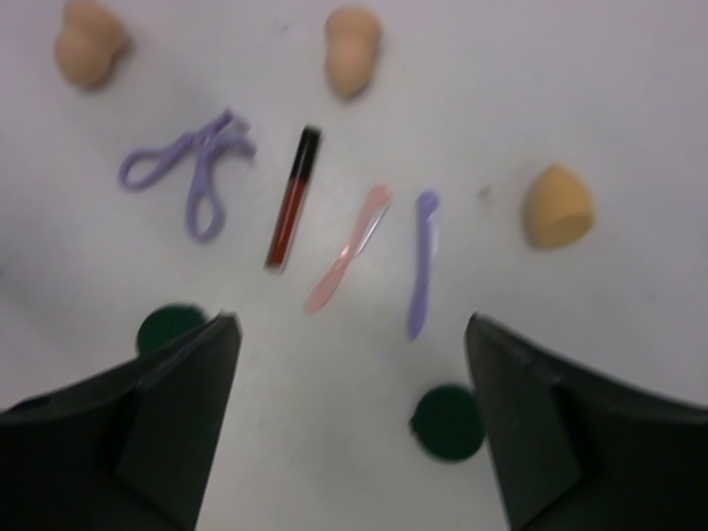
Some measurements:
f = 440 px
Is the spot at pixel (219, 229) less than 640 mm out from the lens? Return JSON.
{"value": true}
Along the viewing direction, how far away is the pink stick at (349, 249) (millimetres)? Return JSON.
{"value_mm": 328}
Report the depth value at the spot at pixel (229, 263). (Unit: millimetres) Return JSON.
{"value_mm": 326}
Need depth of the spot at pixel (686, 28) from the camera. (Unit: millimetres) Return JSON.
{"value_mm": 344}
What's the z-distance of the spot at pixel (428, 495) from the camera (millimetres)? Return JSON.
{"value_mm": 318}
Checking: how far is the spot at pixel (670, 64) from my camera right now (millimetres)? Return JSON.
{"value_mm": 342}
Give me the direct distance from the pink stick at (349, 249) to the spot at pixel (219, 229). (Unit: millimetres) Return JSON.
{"value_mm": 98}
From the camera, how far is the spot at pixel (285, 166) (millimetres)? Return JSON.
{"value_mm": 331}
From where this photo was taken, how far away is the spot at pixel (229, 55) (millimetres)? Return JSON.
{"value_mm": 336}
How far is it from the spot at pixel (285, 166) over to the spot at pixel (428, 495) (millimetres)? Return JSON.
{"value_mm": 266}
